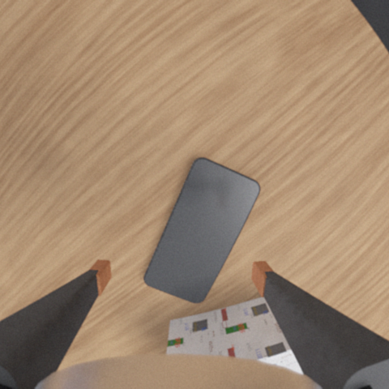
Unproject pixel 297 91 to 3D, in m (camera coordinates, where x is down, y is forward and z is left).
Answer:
(-0.107, 0.249, -0.109)

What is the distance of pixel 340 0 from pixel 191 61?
208mm

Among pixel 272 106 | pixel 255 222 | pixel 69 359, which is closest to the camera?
pixel 272 106

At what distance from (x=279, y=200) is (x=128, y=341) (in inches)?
10.06

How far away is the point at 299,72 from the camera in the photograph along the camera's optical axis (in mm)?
246

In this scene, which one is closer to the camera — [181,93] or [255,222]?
[181,93]

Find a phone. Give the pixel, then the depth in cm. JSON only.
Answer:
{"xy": [201, 230], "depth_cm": 26.6}

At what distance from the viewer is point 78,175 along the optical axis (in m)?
0.261

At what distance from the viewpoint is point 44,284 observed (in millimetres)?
285

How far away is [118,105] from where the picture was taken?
249 millimetres

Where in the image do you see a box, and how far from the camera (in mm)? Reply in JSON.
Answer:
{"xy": [233, 334], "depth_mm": 241}

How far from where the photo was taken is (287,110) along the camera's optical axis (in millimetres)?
253

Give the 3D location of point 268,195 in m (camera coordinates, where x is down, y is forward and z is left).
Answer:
(0.000, 0.269, -0.077)

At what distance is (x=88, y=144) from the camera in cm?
25.5

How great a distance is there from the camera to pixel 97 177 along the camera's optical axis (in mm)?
262

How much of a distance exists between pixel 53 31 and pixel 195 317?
14.54 inches

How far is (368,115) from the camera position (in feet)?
0.835

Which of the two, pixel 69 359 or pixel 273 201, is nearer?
pixel 273 201

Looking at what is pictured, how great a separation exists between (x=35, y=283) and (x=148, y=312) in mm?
151
